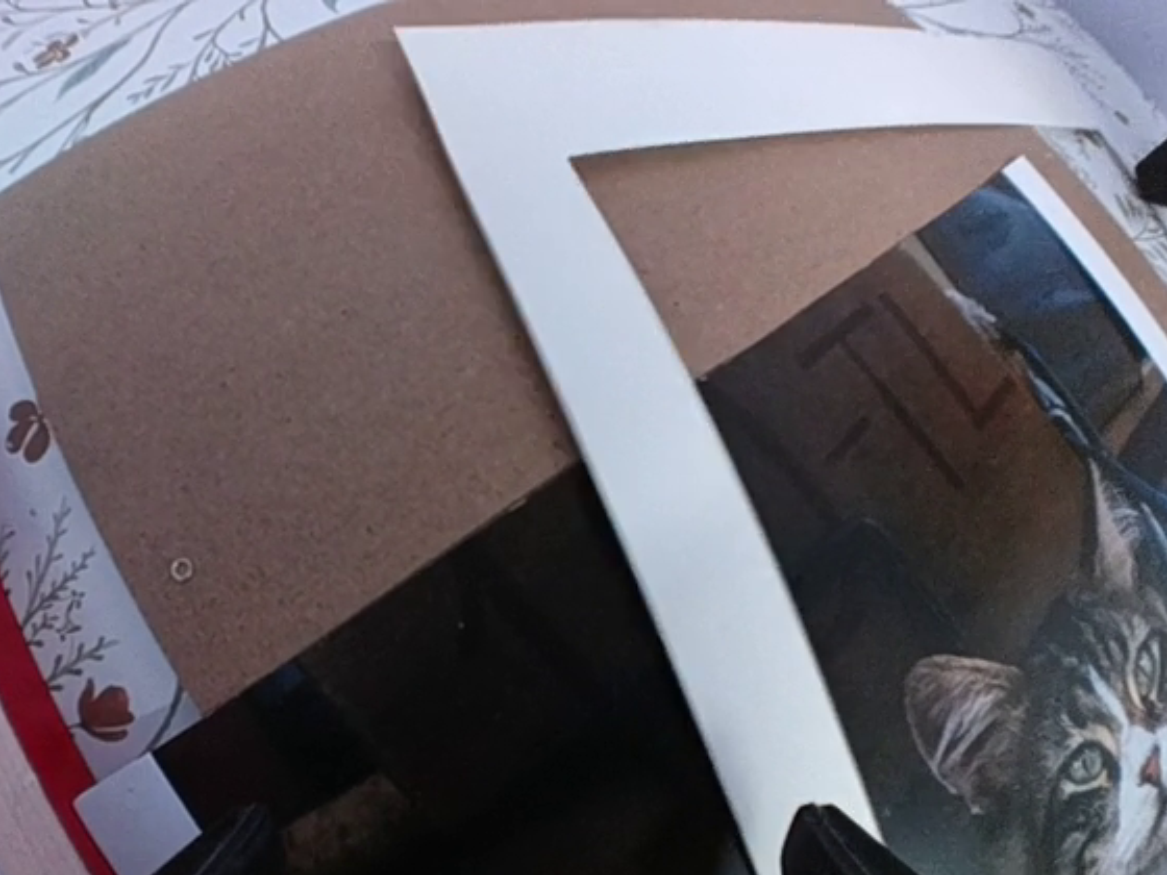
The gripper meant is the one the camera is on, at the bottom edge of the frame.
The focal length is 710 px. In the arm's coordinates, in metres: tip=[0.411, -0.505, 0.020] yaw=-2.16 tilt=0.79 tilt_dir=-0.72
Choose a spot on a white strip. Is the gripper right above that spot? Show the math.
White strip: pixel (522, 94)
Going straight down, the gripper lands at: (524, 837)
Offset right in the image ≈ -0.001 m
Offset up in the image ≈ 0.162 m
Image right, in the arm's axes = (cos(yaw), sin(yaw)) = (cos(-2.16), sin(-2.16)) = (-0.556, -0.831)
Image up, in the arm's axes = (-sin(yaw), cos(yaw)) = (0.831, -0.556)
Move = offset right * image right + offset up * image up = -0.001 * (-0.556, -0.831) + 0.162 * (0.831, -0.556) = (0.135, -0.089) m
New position = tip + move = (0.411, -0.505) + (0.135, -0.089) = (0.546, -0.594) m
Distance to move = sqrt(0.135^2 + (-0.089)^2) = 0.162 m
Lined up (within 0.02 m)? 0.162 >= 0.02, so no
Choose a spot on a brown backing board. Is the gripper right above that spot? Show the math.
Brown backing board: pixel (294, 394)
Going straight down, the gripper lands at: (524, 837)
Offset right in the image ≈ -0.042 m
Offset up in the image ≈ 0.075 m
Image right, in the arm's axes = (cos(yaw), sin(yaw)) = (cos(-2.16), sin(-2.16)) = (-0.556, -0.831)
Image up, in the arm's axes = (-sin(yaw), cos(yaw)) = (0.831, -0.556)
Move = offset right * image right + offset up * image up = -0.042 * (-0.556, -0.831) + 0.075 * (0.831, -0.556) = (0.086, -0.007) m
New position = tip + move = (0.411, -0.505) + (0.086, -0.007) = (0.497, -0.512) m
Distance to move = sqrt(0.086^2 + (-0.007)^2) = 0.086 m
Lined up (within 0.02 m)? 0.086 >= 0.02, so no
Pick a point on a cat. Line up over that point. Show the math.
Cat: pixel (1072, 748)
Going straight down, the gripper lands at: (524, 837)
Offset right in the image ≈ 0.124 m
Offset up in the image ≈ 0.002 m
Image right, in the arm's axes = (cos(yaw), sin(yaw)) = (cos(-2.16), sin(-2.16)) = (-0.556, -0.831)
Image up, in the arm's axes = (-sin(yaw), cos(yaw)) = (0.831, -0.556)
Move = offset right * image right + offset up * image up = 0.124 * (-0.556, -0.831) + 0.002 * (0.831, -0.556) = (-0.067, -0.104) m
New position = tip + move = (0.411, -0.505) + (-0.067, -0.104) = (0.344, -0.609) m
Distance to move = sqrt((-0.067)^2 + (-0.104)^2) = 0.124 m
Lined up to begin with (within 0.02 m)? 0.124 >= 0.02, so no
